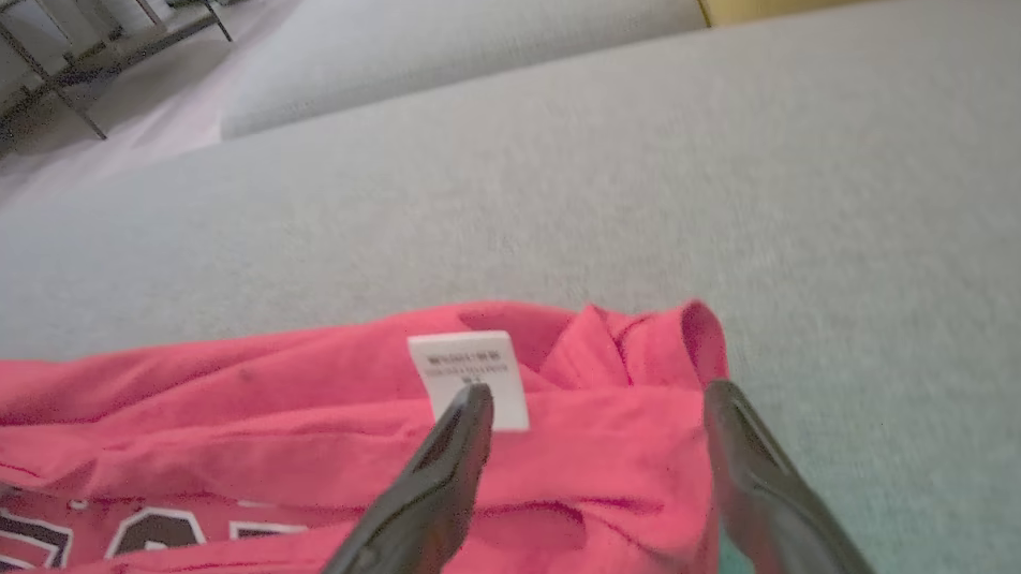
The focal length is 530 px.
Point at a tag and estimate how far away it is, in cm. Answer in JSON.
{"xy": [458, 358], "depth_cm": 13.4}
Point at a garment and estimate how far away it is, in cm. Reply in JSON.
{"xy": [249, 433], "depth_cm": 16.8}
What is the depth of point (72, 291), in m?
0.297
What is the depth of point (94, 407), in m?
0.197
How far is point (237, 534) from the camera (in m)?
0.174
